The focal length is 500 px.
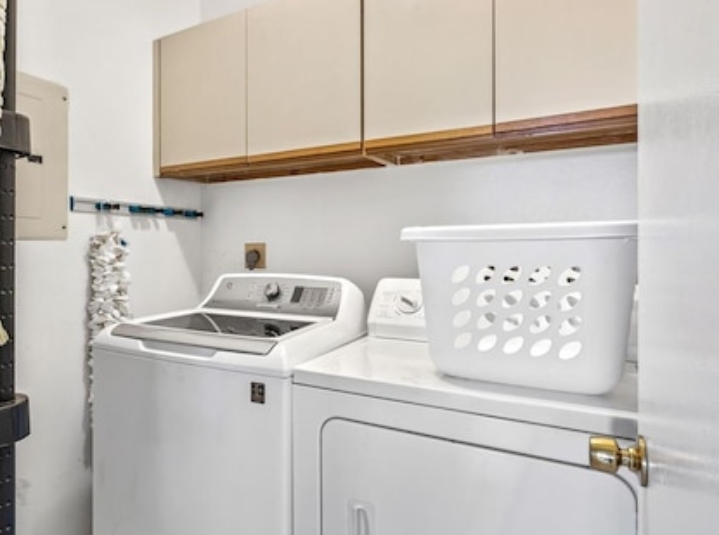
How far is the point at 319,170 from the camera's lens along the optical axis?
84.0 inches

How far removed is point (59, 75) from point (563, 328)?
184cm

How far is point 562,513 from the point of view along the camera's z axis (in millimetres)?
1003

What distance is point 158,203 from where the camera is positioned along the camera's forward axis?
2.16 meters

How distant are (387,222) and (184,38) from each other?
117cm

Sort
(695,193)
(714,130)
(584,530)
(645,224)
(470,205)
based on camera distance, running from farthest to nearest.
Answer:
(470,205) > (584,530) > (645,224) > (695,193) > (714,130)

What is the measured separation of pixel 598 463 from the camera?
709mm

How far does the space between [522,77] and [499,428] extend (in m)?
1.03

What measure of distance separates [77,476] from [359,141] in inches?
65.4

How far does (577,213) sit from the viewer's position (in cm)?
179

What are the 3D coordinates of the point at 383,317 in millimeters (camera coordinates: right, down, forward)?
(73, 171, 1737)

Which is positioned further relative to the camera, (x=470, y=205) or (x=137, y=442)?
(x=470, y=205)

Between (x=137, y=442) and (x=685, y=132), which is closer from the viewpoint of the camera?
(x=685, y=132)

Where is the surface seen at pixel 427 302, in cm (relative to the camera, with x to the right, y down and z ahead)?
(15, 8, 123)

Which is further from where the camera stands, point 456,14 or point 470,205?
point 470,205

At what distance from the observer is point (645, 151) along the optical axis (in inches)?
27.6

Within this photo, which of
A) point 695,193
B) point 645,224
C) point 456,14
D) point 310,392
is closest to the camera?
point 695,193

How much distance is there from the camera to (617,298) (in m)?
1.05

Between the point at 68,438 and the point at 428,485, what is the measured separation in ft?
4.72

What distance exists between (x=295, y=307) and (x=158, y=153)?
98cm

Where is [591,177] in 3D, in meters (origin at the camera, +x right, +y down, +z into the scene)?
(0.76, -0.30, 1.77)

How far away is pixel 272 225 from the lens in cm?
227

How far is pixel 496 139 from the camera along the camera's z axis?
1618 mm
